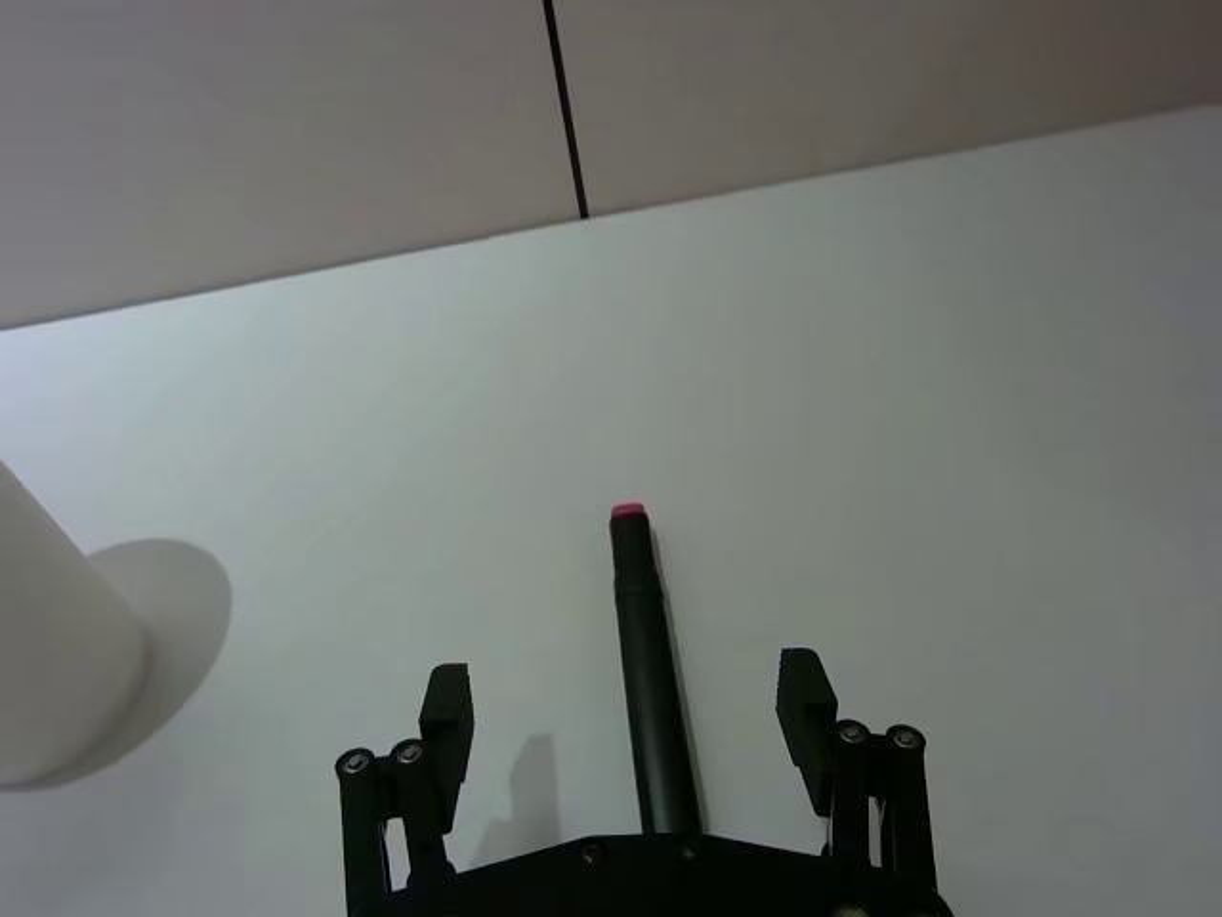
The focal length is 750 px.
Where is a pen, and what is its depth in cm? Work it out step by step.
Pixel: (638, 574)
Edge pixels: (624, 673), (679, 666)
Apparent size = sqrt((679 - 624)**2 + (673 - 666)**2) = 55 px
Actual size ~ 1.6 cm
Distance from the camera = focal length * actual size / apparent size = 750 * 1.6 / 55 = 21.8 cm
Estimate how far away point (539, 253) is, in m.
0.392
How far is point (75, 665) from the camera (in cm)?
22.0
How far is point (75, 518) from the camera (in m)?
0.312
